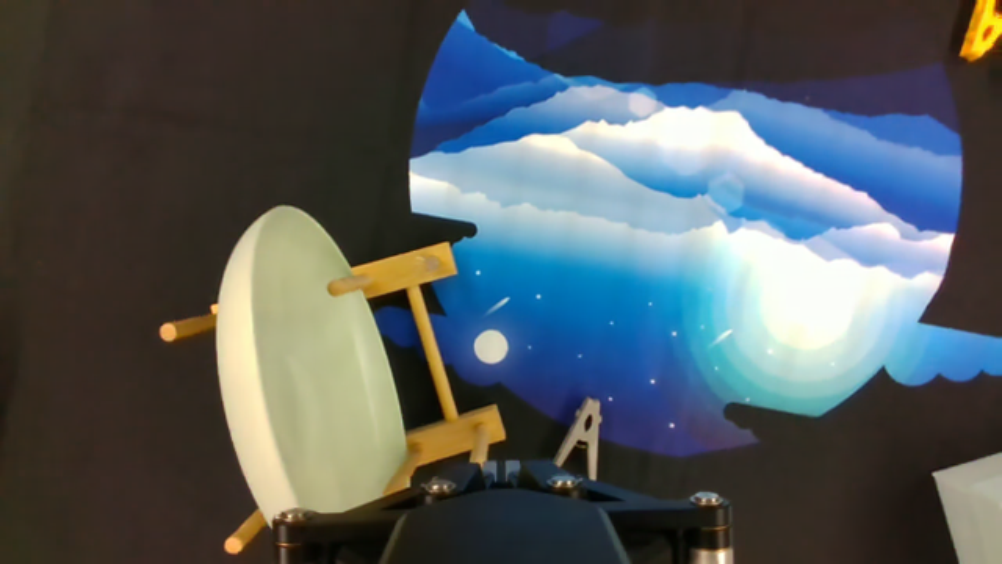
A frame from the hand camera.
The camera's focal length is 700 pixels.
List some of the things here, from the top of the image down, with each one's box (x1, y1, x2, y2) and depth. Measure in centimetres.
1. pale green plate: [216, 207, 407, 522]; 37.9 cm
2. wooden clothespin: [554, 398, 601, 481]; 45.8 cm

